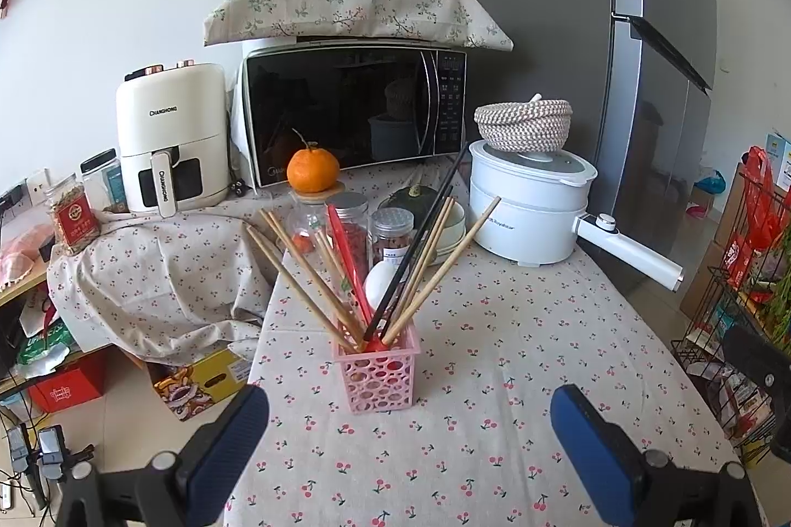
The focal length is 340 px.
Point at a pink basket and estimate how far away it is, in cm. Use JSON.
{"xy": [378, 382], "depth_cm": 31.8}
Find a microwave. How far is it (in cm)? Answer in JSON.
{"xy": [369, 100], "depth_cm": 55.1}
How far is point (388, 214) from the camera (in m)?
0.457
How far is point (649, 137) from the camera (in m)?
0.551
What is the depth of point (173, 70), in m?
0.380
